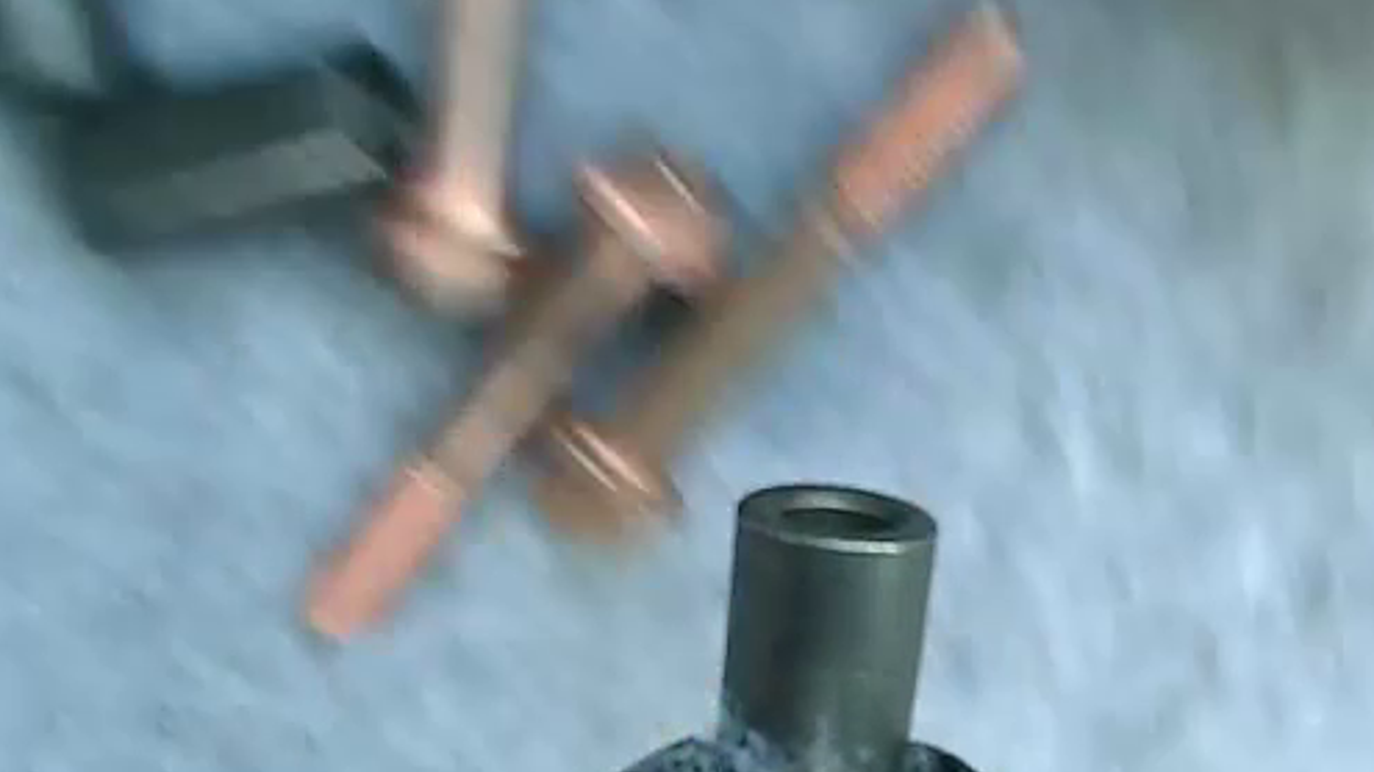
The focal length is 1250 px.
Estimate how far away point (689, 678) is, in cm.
16.3
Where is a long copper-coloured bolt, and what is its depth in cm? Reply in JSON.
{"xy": [606, 481], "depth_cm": 14.1}
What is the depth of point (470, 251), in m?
0.133
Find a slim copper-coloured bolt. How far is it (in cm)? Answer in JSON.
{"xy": [453, 245], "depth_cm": 13.3}
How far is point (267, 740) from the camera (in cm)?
16.6
